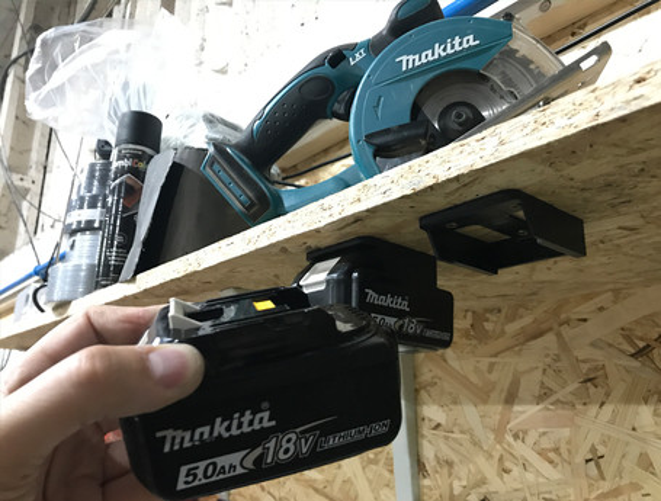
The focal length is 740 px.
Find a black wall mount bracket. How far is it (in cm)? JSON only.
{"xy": [503, 231], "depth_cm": 44.1}
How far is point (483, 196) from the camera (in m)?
0.388
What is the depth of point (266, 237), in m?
0.471
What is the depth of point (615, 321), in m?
0.522
